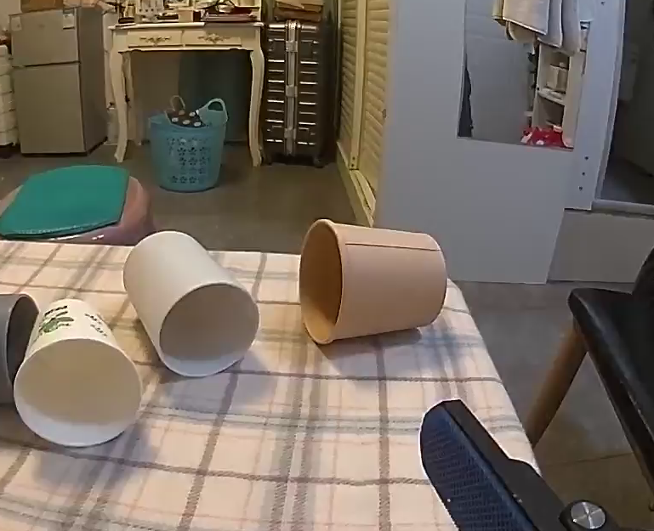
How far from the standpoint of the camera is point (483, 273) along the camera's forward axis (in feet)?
5.323

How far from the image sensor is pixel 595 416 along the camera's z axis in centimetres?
109.4

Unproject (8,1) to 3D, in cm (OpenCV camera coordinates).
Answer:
(-181.2, -160.3, 240.9)

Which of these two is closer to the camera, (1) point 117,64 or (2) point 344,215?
(2) point 344,215

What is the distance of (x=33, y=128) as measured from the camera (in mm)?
2439

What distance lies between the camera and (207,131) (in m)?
2.047

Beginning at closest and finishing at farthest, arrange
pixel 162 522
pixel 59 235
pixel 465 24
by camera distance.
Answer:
pixel 162 522, pixel 59 235, pixel 465 24

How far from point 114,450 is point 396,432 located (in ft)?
0.549

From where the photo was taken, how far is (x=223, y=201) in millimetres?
2086

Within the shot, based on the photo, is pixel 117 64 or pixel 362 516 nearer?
pixel 362 516

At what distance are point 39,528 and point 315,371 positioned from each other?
8.10 inches

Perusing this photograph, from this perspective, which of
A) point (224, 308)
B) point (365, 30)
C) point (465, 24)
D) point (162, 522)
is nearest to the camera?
point (162, 522)

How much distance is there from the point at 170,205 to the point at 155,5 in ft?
3.950

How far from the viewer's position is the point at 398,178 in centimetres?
145.6

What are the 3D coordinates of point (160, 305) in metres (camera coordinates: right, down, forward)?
(-0.103, 0.025, 0.315)

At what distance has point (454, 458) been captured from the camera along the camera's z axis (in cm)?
9.9

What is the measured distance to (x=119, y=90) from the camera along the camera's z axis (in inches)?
94.10

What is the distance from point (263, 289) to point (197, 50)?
2429 millimetres

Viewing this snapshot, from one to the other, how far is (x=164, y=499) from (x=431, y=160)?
51.73 inches

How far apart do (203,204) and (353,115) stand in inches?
29.49

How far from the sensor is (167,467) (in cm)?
26.4

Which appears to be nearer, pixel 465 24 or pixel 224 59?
pixel 465 24

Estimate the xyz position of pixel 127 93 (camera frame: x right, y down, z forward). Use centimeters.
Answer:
(-99.9, -89.4, 244.8)
